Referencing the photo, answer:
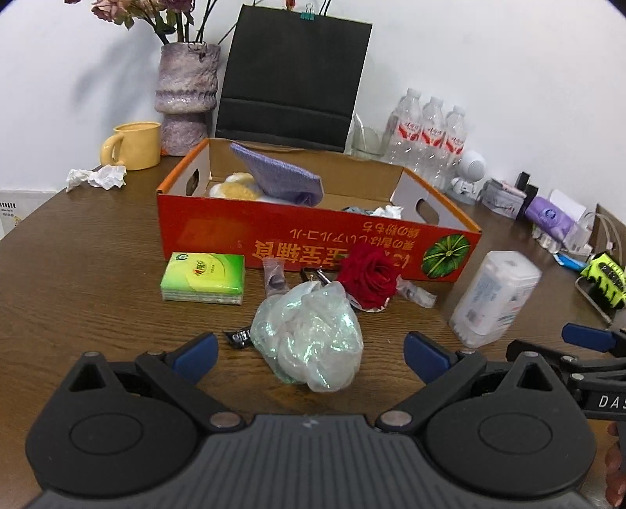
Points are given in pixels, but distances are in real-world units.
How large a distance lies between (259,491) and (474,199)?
788 mm

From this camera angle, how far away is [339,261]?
278 mm

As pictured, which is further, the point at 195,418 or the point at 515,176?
the point at 515,176

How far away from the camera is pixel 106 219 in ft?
0.972

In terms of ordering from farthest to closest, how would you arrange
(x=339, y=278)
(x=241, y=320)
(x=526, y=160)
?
(x=526, y=160)
(x=339, y=278)
(x=241, y=320)

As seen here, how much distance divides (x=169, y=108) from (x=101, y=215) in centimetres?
28.1

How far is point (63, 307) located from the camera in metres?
0.179

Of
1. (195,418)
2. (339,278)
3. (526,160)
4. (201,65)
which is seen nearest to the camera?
(195,418)

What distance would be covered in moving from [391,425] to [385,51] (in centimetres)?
70.6

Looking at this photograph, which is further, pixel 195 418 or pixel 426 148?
pixel 426 148

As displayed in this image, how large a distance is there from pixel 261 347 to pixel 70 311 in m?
0.170

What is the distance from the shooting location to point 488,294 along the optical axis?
21.0cm

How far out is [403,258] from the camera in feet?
0.938

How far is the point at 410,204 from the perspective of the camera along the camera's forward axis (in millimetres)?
438

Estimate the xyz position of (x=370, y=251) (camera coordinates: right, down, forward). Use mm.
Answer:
(50, -9, 242)

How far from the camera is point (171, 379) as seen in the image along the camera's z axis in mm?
74

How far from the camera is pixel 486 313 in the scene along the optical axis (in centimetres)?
21.4

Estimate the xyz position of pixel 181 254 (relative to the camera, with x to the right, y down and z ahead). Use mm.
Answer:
(-113, -7, 237)

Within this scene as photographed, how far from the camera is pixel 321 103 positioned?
1.610ft

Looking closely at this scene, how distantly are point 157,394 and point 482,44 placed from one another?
85.8 centimetres

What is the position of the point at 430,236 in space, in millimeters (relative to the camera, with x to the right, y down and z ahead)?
(117, -26, 272)

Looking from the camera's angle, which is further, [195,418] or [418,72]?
[418,72]

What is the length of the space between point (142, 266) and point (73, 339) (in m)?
0.101
